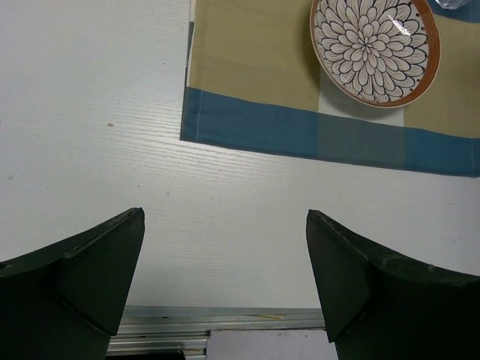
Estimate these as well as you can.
To center on the placemat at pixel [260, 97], the arm must translate right.
The round patterned plate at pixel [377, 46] sits 414 mm from the gripper's fingertips.
